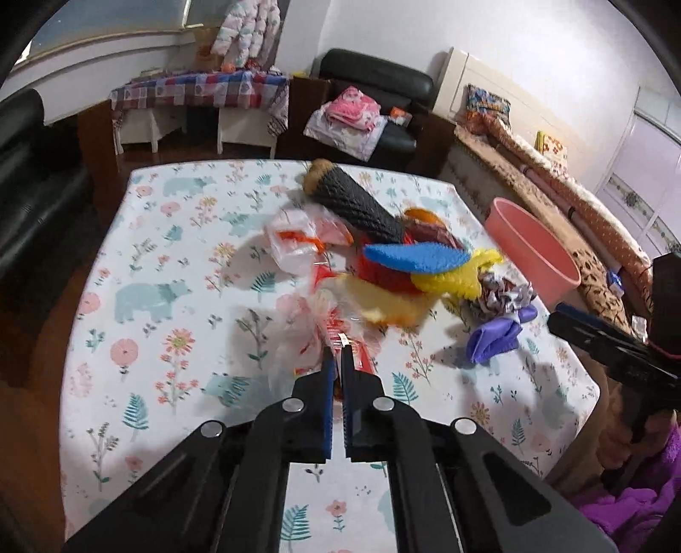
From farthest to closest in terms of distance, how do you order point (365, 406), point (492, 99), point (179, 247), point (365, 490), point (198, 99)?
point (492, 99)
point (198, 99)
point (179, 247)
point (365, 490)
point (365, 406)

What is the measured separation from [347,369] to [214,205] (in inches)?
9.16

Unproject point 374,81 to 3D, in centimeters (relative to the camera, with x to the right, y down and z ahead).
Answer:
(24.3, -137.1, 131.9)

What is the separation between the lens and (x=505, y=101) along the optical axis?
1.270m

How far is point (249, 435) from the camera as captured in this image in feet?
0.204

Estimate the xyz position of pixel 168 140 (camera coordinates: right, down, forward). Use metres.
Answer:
(-1.260, -1.110, 1.416)

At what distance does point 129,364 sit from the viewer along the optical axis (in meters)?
0.126

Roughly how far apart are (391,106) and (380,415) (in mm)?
1807

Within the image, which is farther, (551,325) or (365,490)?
(551,325)

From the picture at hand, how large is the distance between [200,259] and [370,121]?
4.154 ft

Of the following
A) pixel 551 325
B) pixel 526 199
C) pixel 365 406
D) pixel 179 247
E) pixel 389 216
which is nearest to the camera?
pixel 365 406

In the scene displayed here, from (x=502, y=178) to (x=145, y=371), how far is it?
1.113 m

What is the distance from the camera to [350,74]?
4.256 feet

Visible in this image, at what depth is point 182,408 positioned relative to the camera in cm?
12.3

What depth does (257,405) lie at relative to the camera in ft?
0.454

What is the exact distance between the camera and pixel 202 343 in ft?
0.503

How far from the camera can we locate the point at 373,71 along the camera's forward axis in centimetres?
128.5

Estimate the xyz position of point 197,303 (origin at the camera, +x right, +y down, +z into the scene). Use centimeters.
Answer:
(-10.2, 1.0, 17.1)

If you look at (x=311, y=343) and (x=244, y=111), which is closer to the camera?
(x=311, y=343)

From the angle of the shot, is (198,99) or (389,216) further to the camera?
(198,99)

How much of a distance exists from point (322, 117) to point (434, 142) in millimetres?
608

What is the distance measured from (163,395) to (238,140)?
1.607 m

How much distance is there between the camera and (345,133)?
3.801ft
